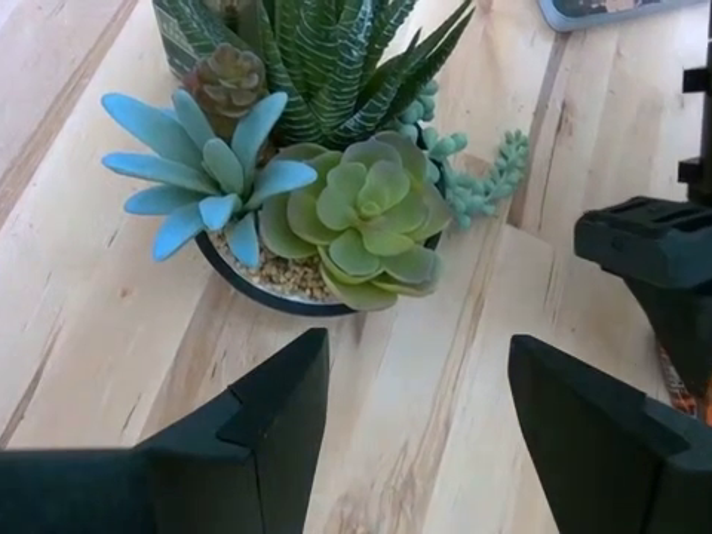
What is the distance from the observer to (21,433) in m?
0.197

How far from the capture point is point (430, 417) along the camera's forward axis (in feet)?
0.766

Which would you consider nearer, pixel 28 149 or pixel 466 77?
pixel 28 149

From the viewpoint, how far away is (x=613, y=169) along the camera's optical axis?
290mm

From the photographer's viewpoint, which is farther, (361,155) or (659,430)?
(361,155)

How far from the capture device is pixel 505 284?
10.14 inches

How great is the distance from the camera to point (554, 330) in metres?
0.258

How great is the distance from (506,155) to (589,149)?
0.060m

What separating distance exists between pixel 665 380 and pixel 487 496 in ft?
0.410

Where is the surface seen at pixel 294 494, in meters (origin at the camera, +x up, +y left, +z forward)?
(-0.037, 0.010, 0.078)

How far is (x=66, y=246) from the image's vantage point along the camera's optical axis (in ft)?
0.706

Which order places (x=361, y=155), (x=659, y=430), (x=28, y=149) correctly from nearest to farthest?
(x=659, y=430), (x=361, y=155), (x=28, y=149)

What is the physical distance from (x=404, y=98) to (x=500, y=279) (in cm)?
12.7

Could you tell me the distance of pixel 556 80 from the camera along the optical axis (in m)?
0.295

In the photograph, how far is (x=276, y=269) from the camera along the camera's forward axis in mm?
164

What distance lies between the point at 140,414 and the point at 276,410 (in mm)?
166

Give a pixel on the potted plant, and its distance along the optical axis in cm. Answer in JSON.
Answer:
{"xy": [331, 193], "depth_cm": 15.7}

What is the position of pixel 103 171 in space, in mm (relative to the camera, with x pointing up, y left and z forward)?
(44, 116, 225)
